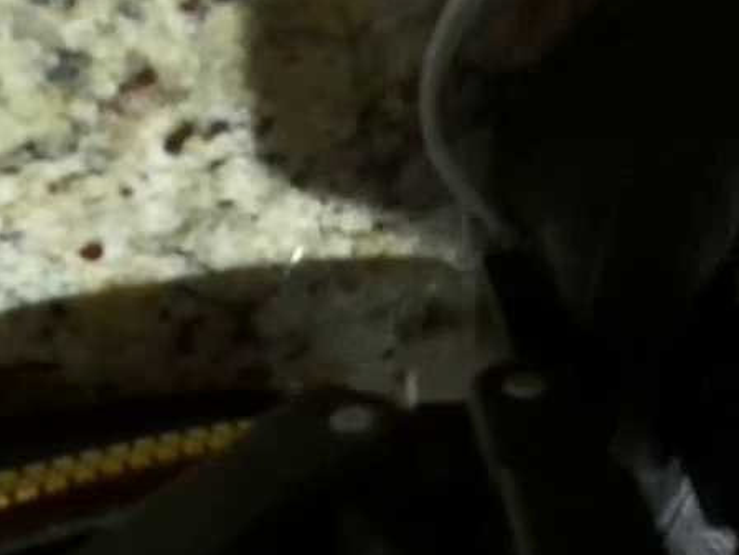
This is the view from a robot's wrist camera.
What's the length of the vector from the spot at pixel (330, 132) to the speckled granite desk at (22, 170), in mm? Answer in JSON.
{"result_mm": 43}
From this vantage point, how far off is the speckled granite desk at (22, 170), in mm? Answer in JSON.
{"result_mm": 160}
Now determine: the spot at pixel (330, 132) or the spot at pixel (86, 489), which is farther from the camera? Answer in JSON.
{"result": "spot at pixel (330, 132)"}
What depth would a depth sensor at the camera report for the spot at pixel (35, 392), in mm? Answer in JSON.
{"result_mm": 177}
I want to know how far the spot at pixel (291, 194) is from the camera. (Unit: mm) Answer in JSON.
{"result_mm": 177}
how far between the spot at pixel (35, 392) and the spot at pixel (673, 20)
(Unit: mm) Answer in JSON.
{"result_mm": 103}
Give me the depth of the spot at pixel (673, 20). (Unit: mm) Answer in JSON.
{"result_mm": 153}
